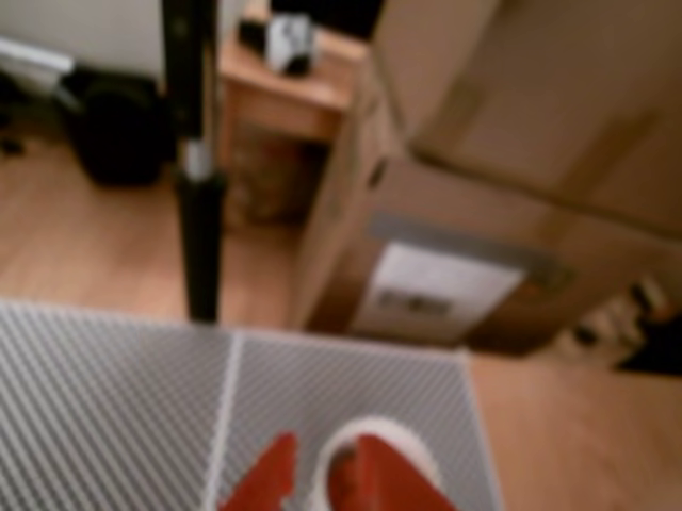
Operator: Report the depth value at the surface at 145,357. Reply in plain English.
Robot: Relative to the camera, the surface at 145,357 sits at a depth of 14.1 inches.
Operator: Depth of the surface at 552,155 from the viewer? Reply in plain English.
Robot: The camera is separated from the surface at 552,155 by 14.8 inches.
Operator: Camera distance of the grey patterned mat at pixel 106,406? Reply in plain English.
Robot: From where the picture was taken, the grey patterned mat at pixel 106,406 is about 12.7 inches away.
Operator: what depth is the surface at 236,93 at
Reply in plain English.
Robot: Along the camera's viewing axis, the surface at 236,93 is 25.7 inches out.
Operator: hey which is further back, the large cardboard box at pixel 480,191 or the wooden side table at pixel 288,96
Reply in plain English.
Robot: Comparing the wooden side table at pixel 288,96 and the large cardboard box at pixel 480,191, the more distant object is the wooden side table.
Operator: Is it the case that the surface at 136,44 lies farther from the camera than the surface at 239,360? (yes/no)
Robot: Yes.
